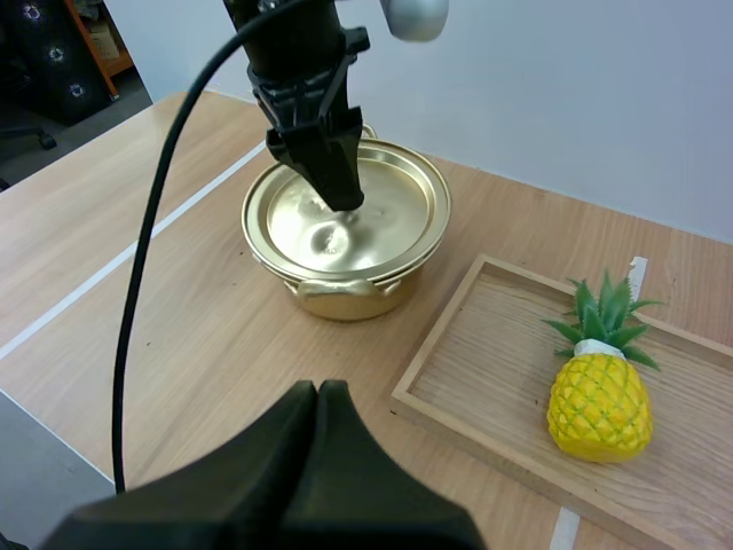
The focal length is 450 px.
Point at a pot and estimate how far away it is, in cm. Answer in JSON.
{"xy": [349, 266], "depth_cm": 32.7}
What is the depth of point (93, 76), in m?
2.093
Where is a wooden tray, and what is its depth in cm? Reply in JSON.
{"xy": [477, 383], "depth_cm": 33.1}
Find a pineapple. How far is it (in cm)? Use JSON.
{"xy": [599, 411], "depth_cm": 25.5}
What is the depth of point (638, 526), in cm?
25.1
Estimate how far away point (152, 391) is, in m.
0.347
